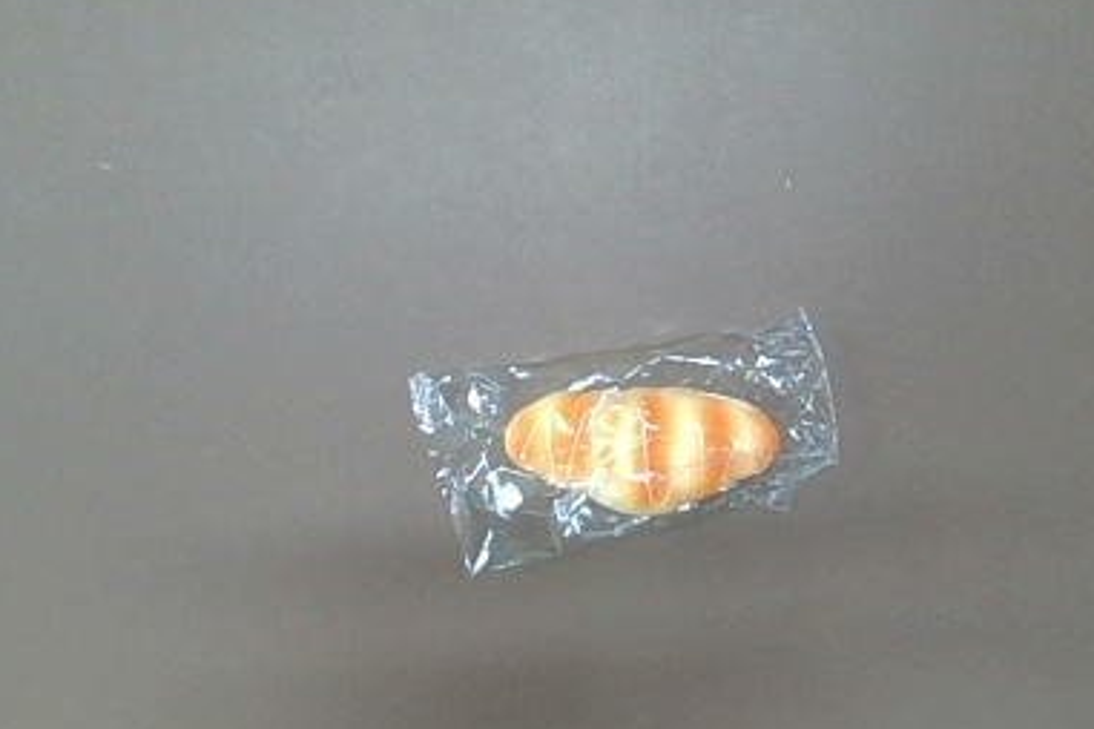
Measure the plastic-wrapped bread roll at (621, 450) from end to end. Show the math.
Physical span ≈ 13.4 cm
Edges: (506, 450), (779, 450)
Apparent span = 779 − 506 = 273 px
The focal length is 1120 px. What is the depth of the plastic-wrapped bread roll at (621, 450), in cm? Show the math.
Depth = focal length × physical span / apparent span = 1120 × 13.4 / 273 = 55.0 cm
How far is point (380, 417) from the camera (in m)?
0.559
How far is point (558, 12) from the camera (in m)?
0.524
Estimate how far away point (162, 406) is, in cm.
56.0
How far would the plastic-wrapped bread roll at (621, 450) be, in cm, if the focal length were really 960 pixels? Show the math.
Depth = focal length × physical span / apparent span = 960 × 13.4 / 273 = 47.1 cm
